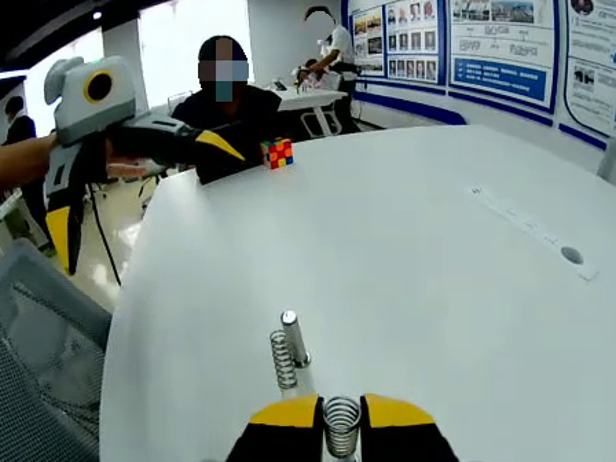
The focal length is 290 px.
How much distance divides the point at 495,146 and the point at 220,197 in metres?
0.762

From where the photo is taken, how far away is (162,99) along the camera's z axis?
3.869 m

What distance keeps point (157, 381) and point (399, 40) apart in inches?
149.15

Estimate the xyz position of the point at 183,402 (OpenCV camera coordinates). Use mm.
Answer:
(-110, 138, 197)

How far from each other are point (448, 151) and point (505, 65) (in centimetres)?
196.0

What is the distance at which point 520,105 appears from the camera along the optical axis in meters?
1.683

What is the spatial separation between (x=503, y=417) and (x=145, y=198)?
344.5 cm

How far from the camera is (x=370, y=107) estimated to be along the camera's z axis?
3990mm

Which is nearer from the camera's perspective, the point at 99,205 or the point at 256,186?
the point at 256,186

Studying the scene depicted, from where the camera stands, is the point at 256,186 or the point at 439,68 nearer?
the point at 256,186

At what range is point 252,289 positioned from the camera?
1.012 feet

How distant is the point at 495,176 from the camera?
509mm

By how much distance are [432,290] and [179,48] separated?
4.889 m

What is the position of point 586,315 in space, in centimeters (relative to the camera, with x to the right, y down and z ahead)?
(30.0, 8.4, 19.5)

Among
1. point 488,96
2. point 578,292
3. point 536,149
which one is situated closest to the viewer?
point 578,292

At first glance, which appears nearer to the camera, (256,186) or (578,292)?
(578,292)

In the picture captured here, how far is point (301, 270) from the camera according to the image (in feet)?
1.073

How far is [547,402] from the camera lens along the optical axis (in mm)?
140

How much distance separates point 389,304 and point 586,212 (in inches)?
19.10

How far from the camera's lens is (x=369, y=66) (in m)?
3.652

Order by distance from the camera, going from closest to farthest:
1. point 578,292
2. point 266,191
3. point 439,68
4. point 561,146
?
point 578,292
point 266,191
point 561,146
point 439,68

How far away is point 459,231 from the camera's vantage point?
354mm

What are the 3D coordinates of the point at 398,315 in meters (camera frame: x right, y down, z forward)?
(0.083, 0.078, 0.252)
